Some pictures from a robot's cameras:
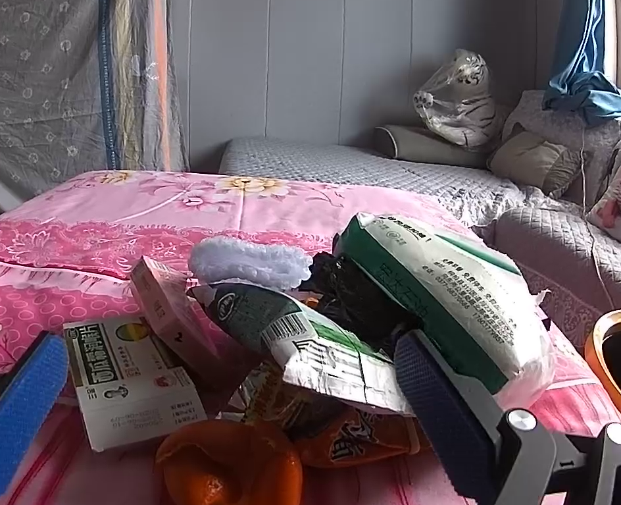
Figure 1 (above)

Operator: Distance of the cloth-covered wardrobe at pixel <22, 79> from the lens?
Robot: 120.1cm from the camera.
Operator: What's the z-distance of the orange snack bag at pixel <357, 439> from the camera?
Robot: Approximately 19.4cm.
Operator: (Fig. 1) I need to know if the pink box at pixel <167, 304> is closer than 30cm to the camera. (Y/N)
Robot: Y
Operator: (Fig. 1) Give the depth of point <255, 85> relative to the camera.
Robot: It's 193.0cm away.
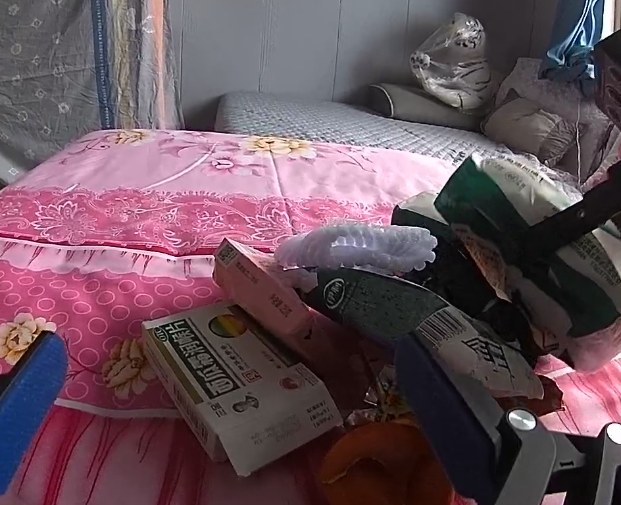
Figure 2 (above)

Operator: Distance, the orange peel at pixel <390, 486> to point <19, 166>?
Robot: Estimated: 170.6cm.
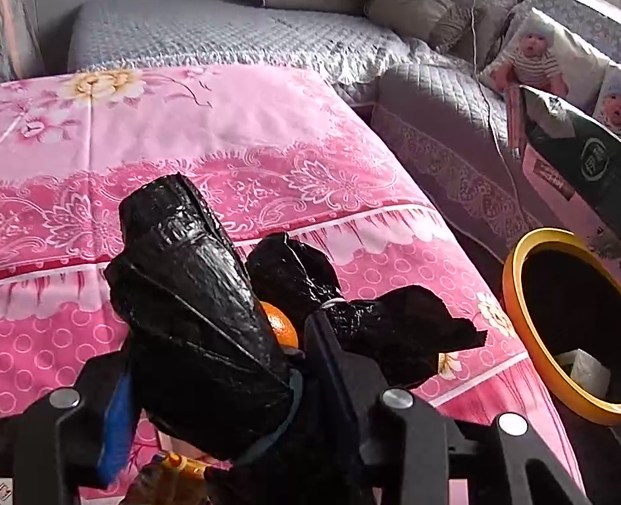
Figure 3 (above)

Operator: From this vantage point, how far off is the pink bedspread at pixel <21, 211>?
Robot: I'd say 30.0cm.
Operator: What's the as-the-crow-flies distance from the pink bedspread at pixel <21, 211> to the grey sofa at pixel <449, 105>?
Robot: That's roughly 105.8cm.
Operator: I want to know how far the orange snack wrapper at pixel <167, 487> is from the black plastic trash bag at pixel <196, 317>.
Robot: Close to 11.6cm.
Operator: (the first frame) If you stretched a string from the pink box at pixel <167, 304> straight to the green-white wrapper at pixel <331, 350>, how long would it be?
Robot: 10.5cm or so.
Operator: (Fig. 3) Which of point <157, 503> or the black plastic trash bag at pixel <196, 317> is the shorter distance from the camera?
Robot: The black plastic trash bag at pixel <196, 317> is closest.
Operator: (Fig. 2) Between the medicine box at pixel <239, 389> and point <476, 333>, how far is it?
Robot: ~11.8cm
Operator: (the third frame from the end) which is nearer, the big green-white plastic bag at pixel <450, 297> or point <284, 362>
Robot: The closer one is point <284, 362>.
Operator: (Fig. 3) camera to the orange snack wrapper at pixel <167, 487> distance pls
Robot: The orange snack wrapper at pixel <167, 487> sits about 15.5cm away.
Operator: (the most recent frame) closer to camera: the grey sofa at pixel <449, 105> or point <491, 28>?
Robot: The grey sofa at pixel <449, 105> is nearer the lens.
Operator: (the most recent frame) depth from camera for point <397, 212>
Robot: I'd estimate 38.6cm.
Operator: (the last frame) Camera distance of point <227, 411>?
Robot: Roughly 9.5cm from the viewpoint.
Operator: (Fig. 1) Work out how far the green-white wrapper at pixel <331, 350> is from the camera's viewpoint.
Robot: Depth: 16.9cm.
